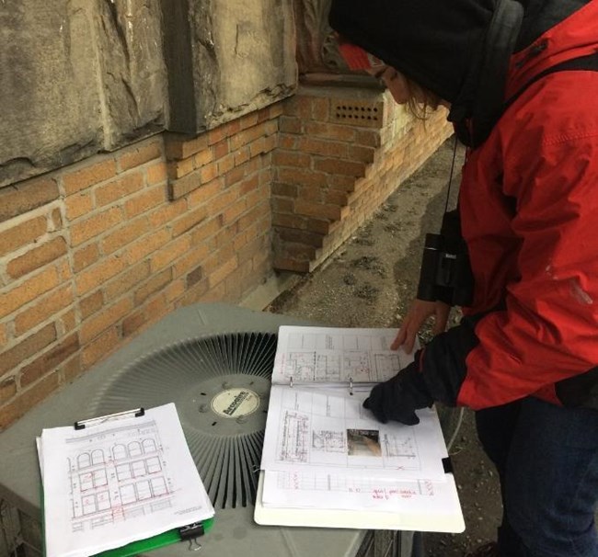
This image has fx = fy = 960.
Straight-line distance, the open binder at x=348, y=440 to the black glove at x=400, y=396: 0.1 meters.
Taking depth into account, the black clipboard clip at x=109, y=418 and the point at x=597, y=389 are 0.8 meters apart.
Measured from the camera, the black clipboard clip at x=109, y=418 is 1.5 meters away.
